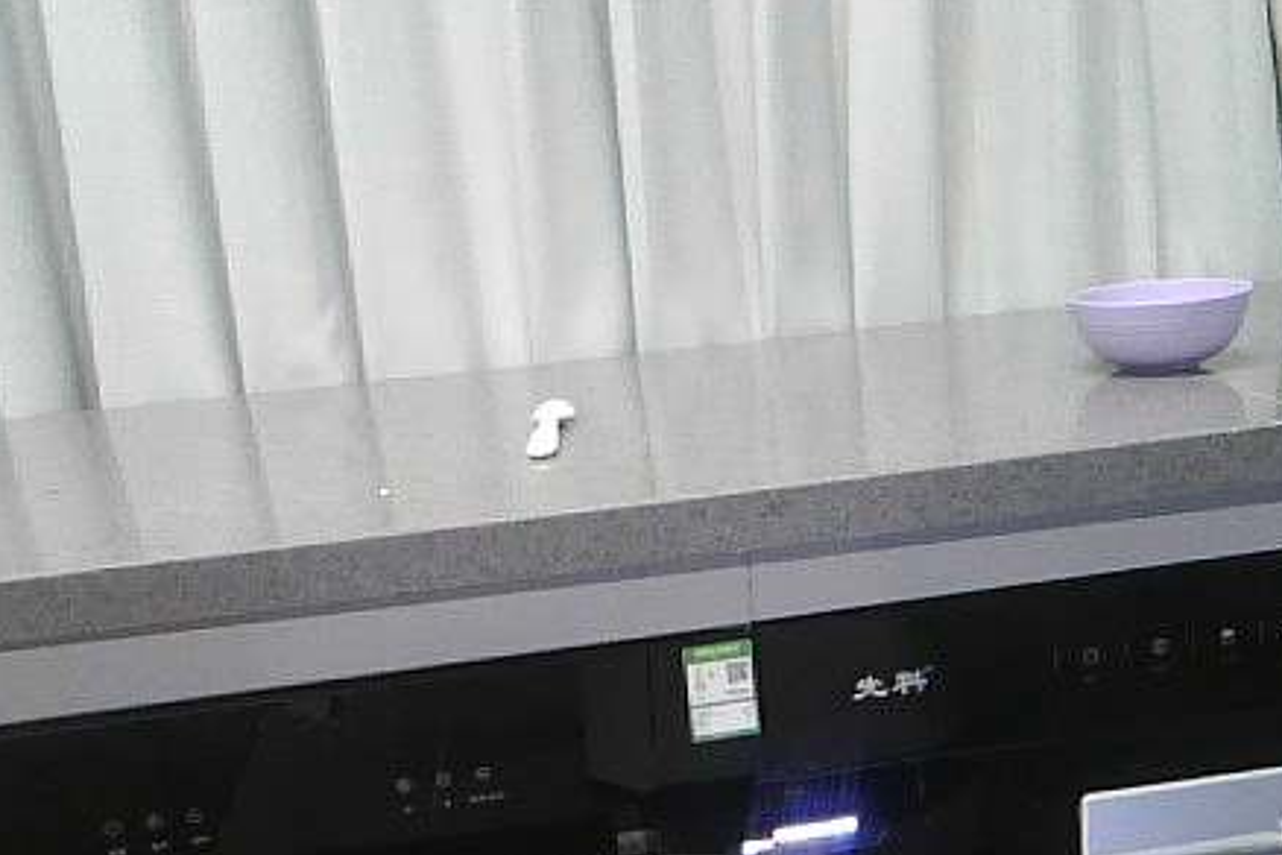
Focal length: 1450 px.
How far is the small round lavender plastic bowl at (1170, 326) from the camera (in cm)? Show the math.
Physical size ~ 11.4 cm
Opposite edges: (1078, 326), (1239, 326)
Size in pixels = 1239 - 1078 = 161 px
Depth = focal length * physical size / size in pixels = 1450 * 11.4 / 161 = 102.7 cm
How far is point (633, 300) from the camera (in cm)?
145.2
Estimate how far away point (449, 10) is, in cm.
134.8
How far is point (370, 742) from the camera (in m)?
0.883
